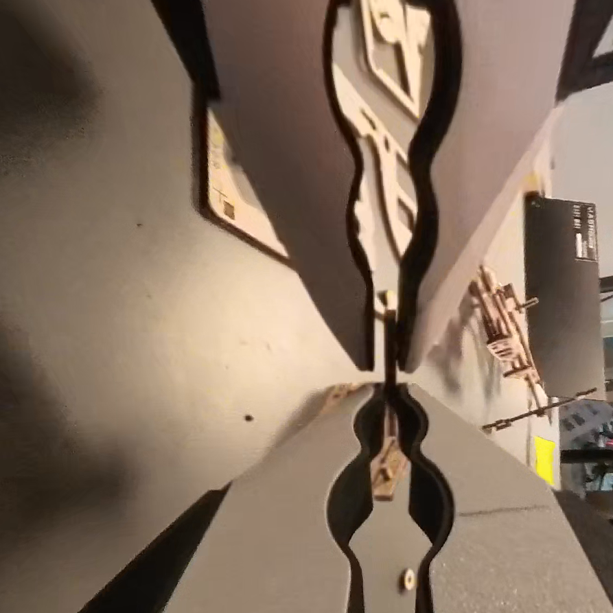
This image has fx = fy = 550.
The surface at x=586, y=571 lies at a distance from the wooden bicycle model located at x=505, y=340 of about 23.6 cm.
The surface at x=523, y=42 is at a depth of 10.2 cm.
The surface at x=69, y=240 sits 13.0 cm from the camera.
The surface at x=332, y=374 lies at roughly 20.6 cm from the camera.
